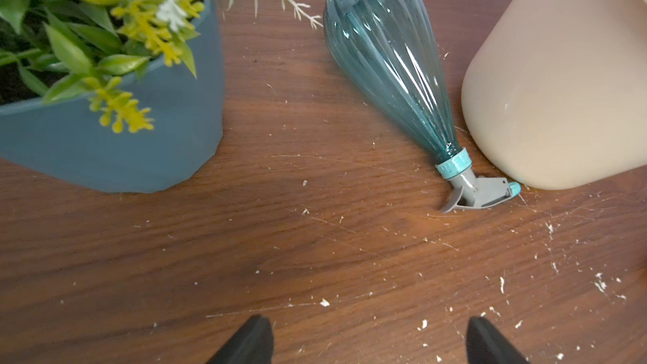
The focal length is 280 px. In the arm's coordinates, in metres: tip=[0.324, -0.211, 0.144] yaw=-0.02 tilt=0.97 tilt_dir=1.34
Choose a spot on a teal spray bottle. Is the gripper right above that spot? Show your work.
Teal spray bottle: at (387, 66)
Going straight down, the gripper lands at: (316, 317)
Error right in the picture ≈ 0.038 m
Error up in the picture ≈ 0.177 m
Picture right, in the arm's axes = (cos(yaw), sin(yaw)) = (cos(-0.02), sin(-0.02)) = (1.000, -0.020)
Picture up, in the arm's axes = (-sin(yaw), cos(yaw)) = (0.020, 1.000)
Move = error right · picture right + error up · picture up = 0.038 · (1.000, -0.020) + 0.177 · (0.020, 1.000) = (0.042, 0.176) m
Goal = tip + move = (0.324, -0.211) + (0.042, 0.176) = (0.366, -0.035) m
Distance to move = √(0.042² + 0.176²) = 0.181 m
Lined up (within 0.02 m)? 0.181 ≥ 0.02, so no
